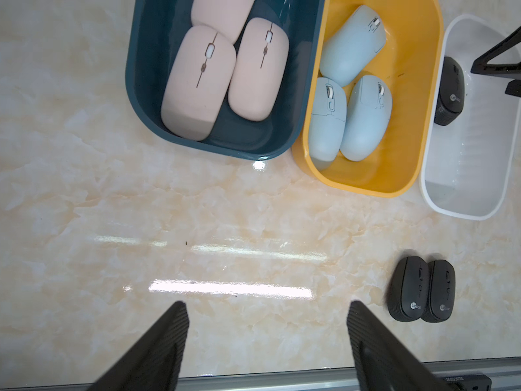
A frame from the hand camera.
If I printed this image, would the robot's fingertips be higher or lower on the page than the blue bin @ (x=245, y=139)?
In the image, the robot's fingertips appear lower than the blue bin @ (x=245, y=139).
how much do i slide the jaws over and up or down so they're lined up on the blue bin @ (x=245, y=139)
Jog 3.1 centimeters left and 1.9 centimeters up.
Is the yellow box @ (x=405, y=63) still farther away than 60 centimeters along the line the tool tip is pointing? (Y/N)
N
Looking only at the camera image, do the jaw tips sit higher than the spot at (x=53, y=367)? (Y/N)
Y.
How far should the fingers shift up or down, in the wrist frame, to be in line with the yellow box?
A correction of 10.0 centimeters up.
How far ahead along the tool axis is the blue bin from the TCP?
20.9 centimeters ahead.
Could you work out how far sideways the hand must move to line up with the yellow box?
My estimate is 19.3 centimeters right.
